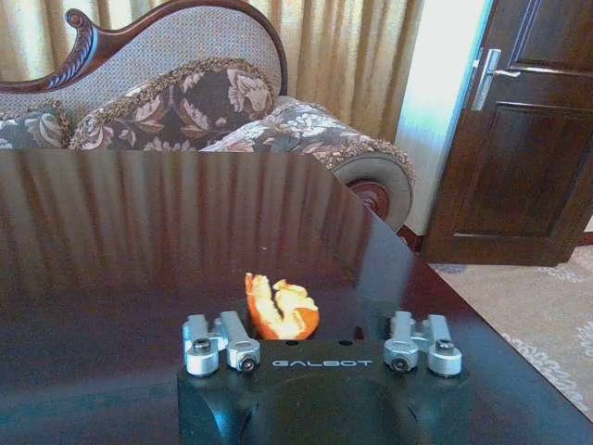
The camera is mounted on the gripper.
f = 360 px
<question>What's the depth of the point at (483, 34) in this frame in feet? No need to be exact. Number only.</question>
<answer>5</answer>
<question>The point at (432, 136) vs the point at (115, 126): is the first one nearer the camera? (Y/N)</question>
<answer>N</answer>
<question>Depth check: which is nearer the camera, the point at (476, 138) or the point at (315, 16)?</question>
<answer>point at (476, 138)</answer>
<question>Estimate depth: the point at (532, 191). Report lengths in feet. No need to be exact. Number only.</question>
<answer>6</answer>
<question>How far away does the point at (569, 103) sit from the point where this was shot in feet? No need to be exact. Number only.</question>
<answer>5</answer>
